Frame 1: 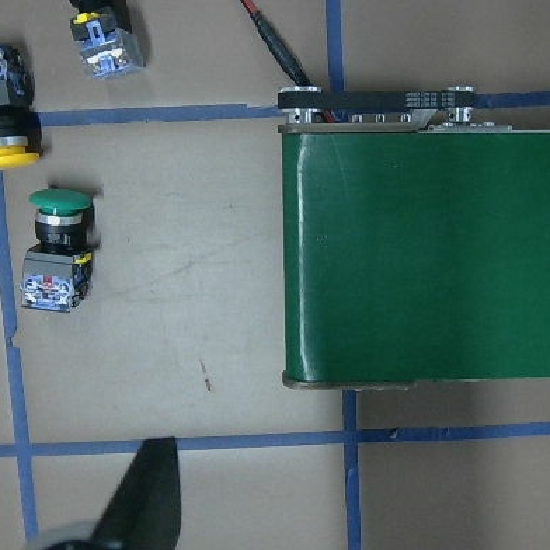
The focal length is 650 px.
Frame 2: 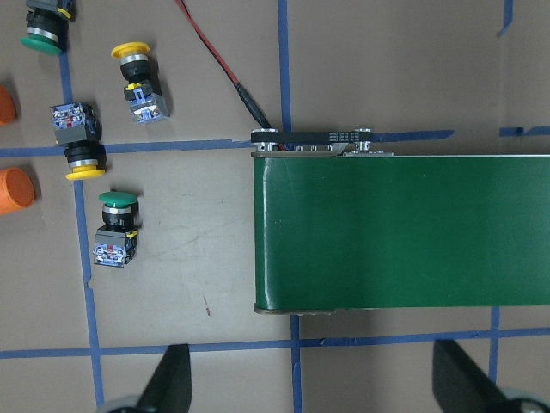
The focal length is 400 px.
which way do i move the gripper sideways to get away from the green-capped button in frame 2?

Right.

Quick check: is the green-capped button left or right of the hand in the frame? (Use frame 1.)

Left.

